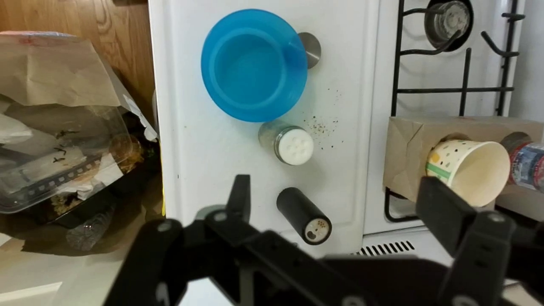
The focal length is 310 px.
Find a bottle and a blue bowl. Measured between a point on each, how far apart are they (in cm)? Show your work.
Bottle: pixel (284, 138), depth ≈ 32.0 cm
Blue bowl: pixel (253, 64), depth ≈ 38.0 cm
Offset across the image ≈ 10.0 cm
Depth offset = 38.0 - 32.0 = 6.0 cm
Straight-line distance = √(offset across the image² + depth offset²) = √(10.0² + 6.0²) = 11.7 cm
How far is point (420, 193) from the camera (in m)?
0.157
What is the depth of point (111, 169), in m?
0.556
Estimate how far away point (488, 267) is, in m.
0.084
